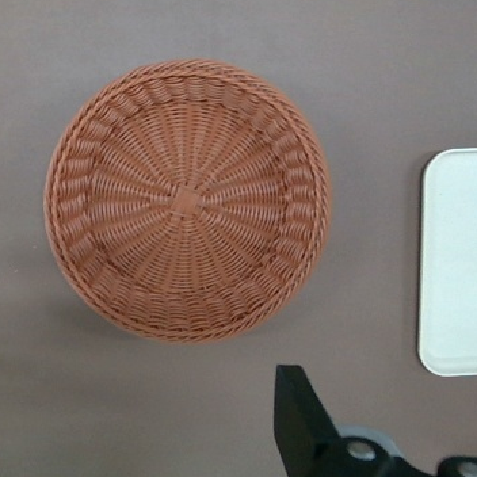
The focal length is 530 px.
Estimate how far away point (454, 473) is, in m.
0.10
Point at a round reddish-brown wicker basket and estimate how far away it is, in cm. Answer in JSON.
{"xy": [189, 195], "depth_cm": 58.0}
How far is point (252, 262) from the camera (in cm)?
58.6
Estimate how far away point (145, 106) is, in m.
0.56
